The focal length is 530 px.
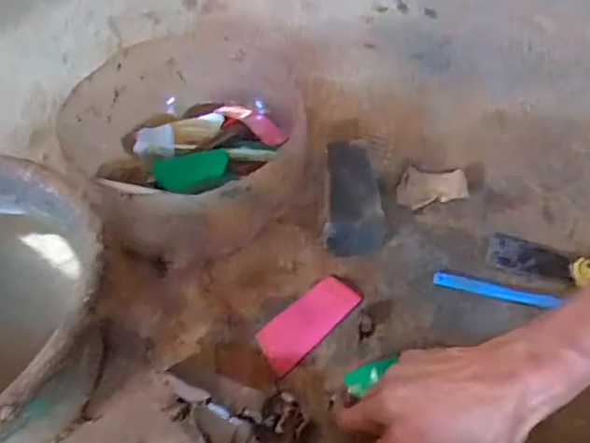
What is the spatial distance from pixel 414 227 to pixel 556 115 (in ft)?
0.876

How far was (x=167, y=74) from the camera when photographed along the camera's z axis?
632 mm

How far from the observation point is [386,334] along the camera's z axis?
51.1 centimetres

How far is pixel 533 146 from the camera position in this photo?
2.091ft

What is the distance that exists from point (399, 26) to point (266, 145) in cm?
33.6

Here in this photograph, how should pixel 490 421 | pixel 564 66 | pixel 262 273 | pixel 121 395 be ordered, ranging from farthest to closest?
pixel 564 66, pixel 262 273, pixel 121 395, pixel 490 421

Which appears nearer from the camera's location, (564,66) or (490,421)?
(490,421)

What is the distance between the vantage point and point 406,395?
0.367 metres

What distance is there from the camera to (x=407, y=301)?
52.5cm

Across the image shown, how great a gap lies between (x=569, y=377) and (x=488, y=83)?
0.475 meters

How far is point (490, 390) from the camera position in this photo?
344mm

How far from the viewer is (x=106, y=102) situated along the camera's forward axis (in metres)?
0.593

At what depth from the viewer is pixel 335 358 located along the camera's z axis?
493 mm

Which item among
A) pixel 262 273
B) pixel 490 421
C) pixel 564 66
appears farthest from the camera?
pixel 564 66

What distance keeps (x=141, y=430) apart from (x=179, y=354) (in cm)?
7.3

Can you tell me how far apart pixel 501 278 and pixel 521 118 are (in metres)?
0.238

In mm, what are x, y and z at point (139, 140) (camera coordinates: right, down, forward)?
(-176, -92, 602)

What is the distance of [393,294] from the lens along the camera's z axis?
528mm

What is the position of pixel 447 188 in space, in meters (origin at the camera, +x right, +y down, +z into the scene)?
(0.170, -0.037, 0.589)

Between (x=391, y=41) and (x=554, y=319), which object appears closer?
(x=554, y=319)

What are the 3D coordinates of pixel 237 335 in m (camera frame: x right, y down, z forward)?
(-0.055, 0.110, 0.512)

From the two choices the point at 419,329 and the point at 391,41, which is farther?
the point at 391,41

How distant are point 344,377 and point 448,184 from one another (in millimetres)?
250
